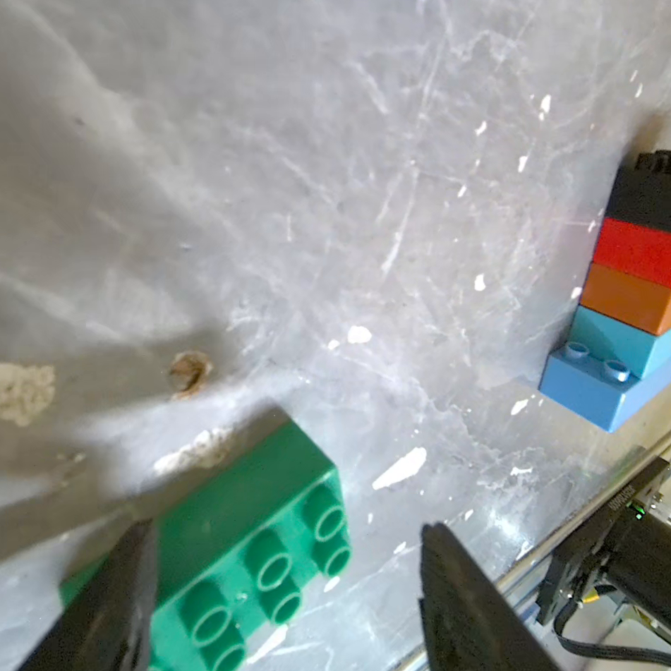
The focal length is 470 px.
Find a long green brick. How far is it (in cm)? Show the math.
Position in the image: (245, 554)
Opposite edges: (167, 512), (274, 628)
Apparent span = sqrt((274 - 167)**2 + (628 - 512)**2) = 158 px
Real span ~ 3.6 cm
Depth = focal length * real span / apparent span = 470 * 3.6 / 158 = 10.7 cm
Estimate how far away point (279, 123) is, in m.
0.10
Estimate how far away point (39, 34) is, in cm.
6.8
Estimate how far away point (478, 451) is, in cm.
20.7
